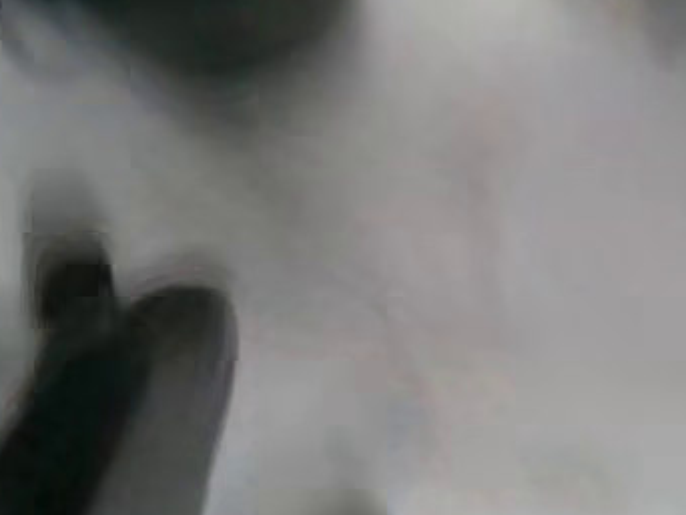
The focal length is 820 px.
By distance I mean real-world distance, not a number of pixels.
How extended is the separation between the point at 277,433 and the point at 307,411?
3.0cm

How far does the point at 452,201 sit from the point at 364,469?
9.03 inches

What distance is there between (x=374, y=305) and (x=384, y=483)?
14.3 centimetres

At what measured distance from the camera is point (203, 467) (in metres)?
0.10

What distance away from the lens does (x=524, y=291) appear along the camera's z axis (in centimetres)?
65.3

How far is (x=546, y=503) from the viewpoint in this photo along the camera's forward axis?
2.090 ft

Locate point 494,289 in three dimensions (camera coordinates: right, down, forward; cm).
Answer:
(12.2, 2.6, 65.5)

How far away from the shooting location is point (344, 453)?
653mm

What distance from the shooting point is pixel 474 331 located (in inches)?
25.73

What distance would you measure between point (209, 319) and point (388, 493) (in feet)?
1.92

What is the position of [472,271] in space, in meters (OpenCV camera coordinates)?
(0.104, 0.011, 0.658)

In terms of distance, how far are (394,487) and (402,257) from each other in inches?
7.31

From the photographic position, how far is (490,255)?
0.66 metres

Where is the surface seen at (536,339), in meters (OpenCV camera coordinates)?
(0.155, 0.066, 0.648)

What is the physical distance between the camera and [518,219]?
2.162ft

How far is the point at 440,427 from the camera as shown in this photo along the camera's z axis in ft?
2.13

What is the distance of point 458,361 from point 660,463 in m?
0.18

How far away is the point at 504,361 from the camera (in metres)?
0.65
